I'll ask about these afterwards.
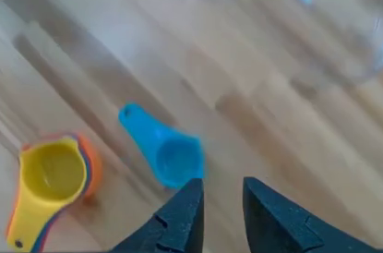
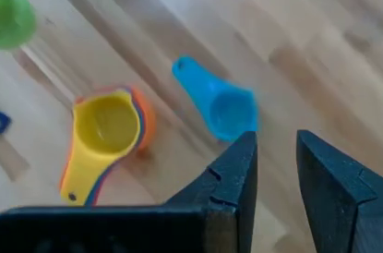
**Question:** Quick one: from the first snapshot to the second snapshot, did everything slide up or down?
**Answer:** Up

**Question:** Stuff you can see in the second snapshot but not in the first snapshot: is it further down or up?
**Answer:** Down

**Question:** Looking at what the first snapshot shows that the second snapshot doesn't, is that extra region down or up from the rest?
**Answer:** Up

